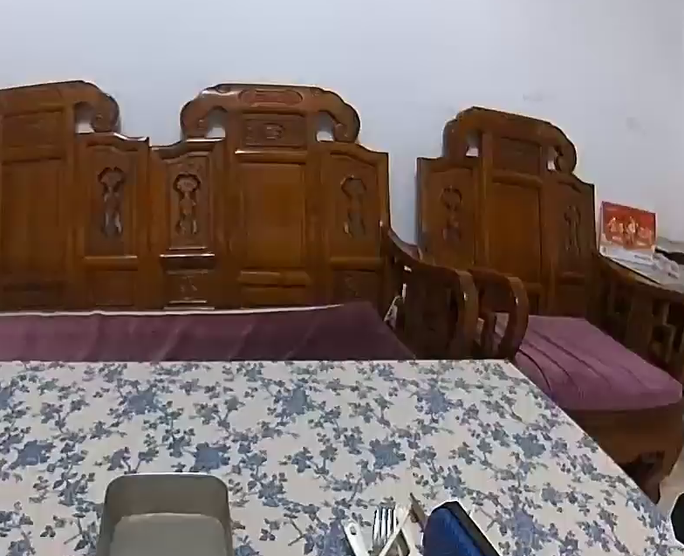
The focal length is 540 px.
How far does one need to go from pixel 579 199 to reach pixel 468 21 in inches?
27.54

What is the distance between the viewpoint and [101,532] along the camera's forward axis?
405 millimetres

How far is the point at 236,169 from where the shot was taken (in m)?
1.51

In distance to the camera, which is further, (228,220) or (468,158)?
(468,158)

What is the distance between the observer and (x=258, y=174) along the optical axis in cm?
152.7

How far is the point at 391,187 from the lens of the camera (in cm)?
167.7

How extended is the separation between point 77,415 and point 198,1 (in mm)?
1279

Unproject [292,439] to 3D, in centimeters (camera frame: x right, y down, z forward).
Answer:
(-6.2, 21.2, 68.4)

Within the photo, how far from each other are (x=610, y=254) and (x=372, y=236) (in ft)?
3.02

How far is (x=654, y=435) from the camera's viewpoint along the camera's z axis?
1242 mm

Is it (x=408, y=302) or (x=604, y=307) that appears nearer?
(x=408, y=302)

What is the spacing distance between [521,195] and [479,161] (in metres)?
0.18

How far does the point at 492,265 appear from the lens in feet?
5.62

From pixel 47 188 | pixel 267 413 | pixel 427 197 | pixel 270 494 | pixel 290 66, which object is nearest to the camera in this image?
pixel 270 494

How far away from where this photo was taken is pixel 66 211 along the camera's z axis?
4.555 feet

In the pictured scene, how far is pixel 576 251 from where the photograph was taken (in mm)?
1776

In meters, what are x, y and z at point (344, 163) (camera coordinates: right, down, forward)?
(0.016, -0.340, 1.587)

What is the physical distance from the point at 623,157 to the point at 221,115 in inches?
57.60

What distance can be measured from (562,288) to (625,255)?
32.4 centimetres

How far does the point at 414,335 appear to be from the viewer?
1334 mm

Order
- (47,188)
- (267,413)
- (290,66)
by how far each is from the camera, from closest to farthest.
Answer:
(267,413)
(47,188)
(290,66)

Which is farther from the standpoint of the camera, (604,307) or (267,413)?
(604,307)

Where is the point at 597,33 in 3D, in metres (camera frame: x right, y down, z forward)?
(1.008, -0.929, 1.717)
